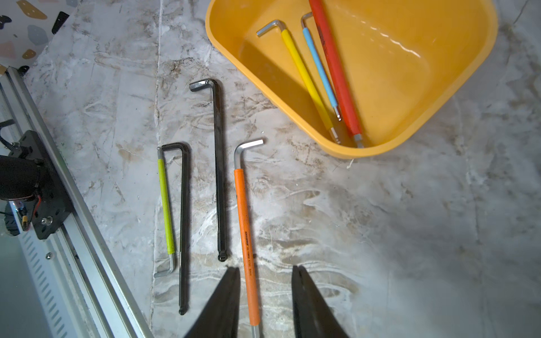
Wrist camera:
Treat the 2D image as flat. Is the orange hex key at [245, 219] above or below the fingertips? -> Above
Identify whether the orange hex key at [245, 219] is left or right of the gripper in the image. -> Left
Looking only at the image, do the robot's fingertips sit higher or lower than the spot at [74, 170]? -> Lower
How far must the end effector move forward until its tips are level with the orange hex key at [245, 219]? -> 10.9cm
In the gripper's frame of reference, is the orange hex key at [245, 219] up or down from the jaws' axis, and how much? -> Down: 6.0cm
